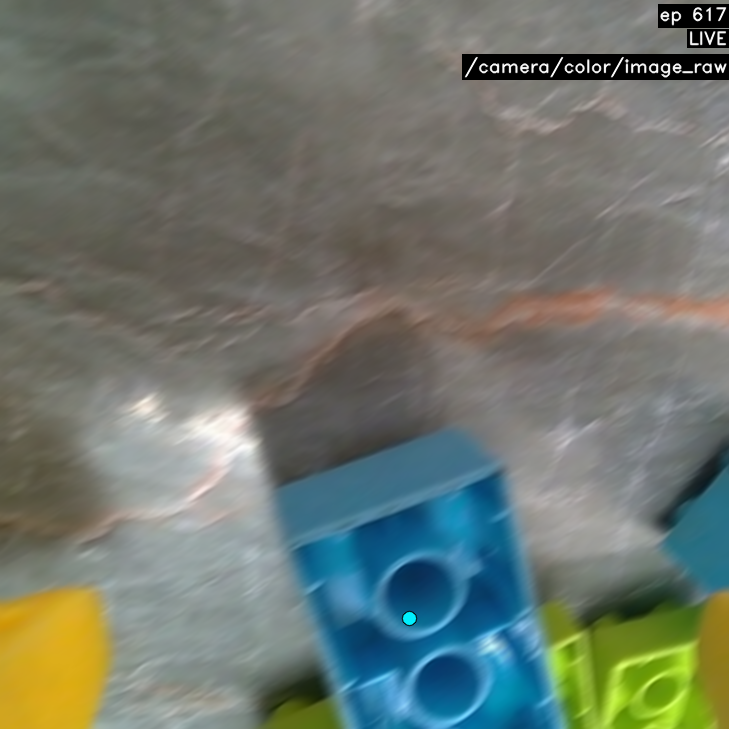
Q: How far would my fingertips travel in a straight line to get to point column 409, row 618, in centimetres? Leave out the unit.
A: 0.5
